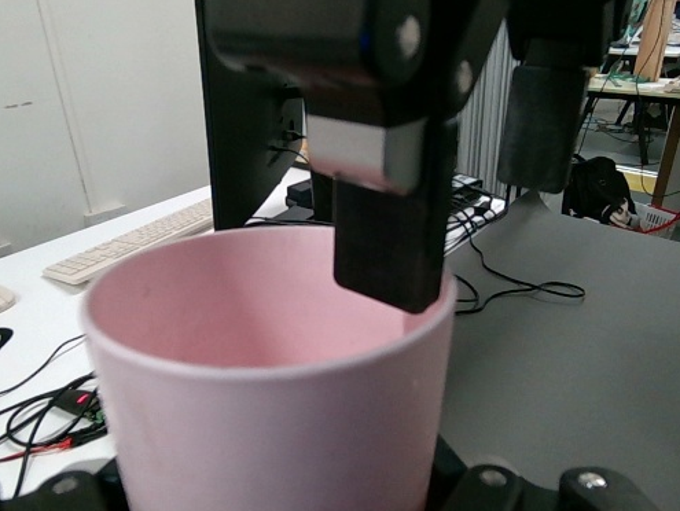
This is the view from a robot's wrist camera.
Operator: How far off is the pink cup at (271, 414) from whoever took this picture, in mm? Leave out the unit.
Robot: 75
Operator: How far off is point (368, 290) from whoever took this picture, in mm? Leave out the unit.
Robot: 113
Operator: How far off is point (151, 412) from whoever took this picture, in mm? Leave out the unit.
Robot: 79
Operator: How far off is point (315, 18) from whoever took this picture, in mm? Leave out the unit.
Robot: 78
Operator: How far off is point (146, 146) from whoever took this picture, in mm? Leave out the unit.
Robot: 2356
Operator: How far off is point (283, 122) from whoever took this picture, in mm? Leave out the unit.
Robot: 949
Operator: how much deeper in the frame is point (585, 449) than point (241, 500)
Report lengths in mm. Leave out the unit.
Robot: 500
